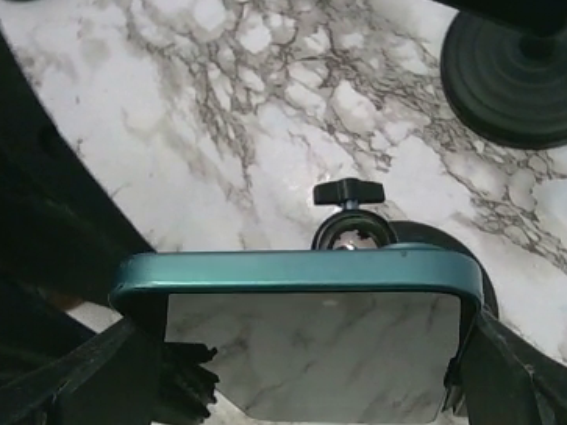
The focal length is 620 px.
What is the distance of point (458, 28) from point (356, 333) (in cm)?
29.2

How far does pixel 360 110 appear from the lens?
0.393 meters

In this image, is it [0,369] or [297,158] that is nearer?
[0,369]

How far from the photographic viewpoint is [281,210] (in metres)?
0.391

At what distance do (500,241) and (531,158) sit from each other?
0.174 ft

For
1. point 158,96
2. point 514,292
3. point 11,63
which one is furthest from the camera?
point 158,96

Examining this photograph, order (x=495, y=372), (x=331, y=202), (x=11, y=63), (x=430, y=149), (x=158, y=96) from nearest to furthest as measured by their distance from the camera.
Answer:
(x=495, y=372), (x=11, y=63), (x=331, y=202), (x=430, y=149), (x=158, y=96)

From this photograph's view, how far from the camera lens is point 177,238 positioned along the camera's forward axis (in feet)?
1.339

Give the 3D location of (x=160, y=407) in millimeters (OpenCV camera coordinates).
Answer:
(-33, 52, 165)

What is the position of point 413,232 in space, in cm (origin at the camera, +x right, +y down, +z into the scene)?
(7.4, 1.1, 34.4)

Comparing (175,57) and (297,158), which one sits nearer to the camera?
(297,158)

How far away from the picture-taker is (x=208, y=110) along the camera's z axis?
428 millimetres

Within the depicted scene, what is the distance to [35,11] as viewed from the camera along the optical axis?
19.77 inches

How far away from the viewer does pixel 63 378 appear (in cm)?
10.3

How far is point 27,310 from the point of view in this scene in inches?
5.72

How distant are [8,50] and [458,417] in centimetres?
28.2

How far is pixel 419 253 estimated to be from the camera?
0.362ft

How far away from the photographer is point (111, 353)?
0.116m

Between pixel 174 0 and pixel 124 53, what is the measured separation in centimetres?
5.3

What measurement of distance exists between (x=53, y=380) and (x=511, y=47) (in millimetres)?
329

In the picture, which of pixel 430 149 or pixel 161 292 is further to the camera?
pixel 430 149

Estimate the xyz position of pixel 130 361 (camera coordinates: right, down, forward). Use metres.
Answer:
(-0.031, 0.030, 0.126)

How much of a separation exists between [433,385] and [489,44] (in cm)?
25.3
